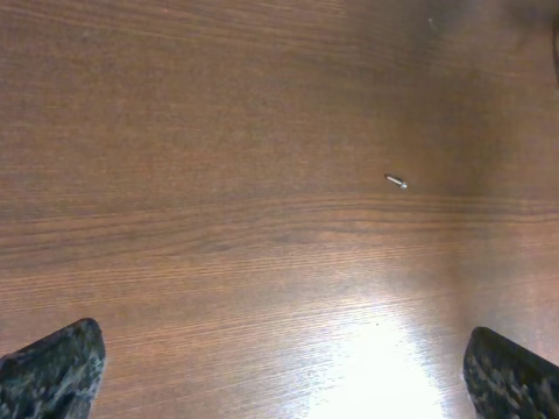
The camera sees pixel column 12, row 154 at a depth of 26 centimeters.
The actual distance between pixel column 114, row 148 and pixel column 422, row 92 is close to 30 centimeters.
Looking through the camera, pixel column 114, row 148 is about 28 centimeters away.
